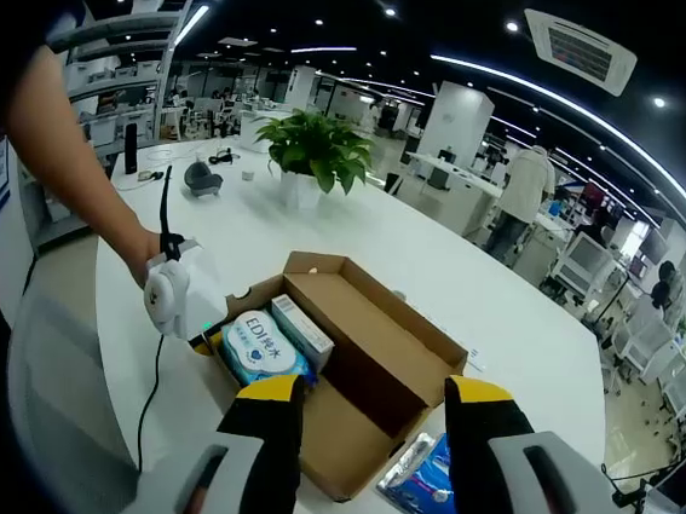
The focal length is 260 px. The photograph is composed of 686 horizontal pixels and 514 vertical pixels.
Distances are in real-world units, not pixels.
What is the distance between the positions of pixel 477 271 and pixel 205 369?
80.6cm

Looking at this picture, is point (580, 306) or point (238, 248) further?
point (580, 306)

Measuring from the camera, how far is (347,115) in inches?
227.66

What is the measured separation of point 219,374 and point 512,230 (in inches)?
107.54

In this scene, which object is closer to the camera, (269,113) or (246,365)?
(246,365)

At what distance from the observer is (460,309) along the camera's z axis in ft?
1.90

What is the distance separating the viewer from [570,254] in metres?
1.66

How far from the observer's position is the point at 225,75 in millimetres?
5122

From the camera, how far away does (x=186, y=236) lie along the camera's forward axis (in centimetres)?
55.4

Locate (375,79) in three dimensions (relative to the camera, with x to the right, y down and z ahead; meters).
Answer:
(0.702, -4.453, 5.232)

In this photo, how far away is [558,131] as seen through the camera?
11.609 ft

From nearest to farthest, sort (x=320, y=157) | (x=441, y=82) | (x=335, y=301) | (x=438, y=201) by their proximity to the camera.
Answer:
(x=335, y=301)
(x=320, y=157)
(x=438, y=201)
(x=441, y=82)

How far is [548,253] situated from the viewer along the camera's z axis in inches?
85.84

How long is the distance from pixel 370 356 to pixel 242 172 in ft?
2.96

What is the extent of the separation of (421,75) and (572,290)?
17.472ft

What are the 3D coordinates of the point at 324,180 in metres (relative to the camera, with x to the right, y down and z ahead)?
(-0.055, -0.221, 0.719)

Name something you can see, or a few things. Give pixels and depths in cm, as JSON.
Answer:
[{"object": "blue-and-white packet", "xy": [426, 477], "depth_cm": 19.4}, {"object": "white table", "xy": [359, 240], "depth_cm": 74.3}, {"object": "potted green plant", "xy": [315, 152], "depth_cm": 68.2}]

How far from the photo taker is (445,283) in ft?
2.16
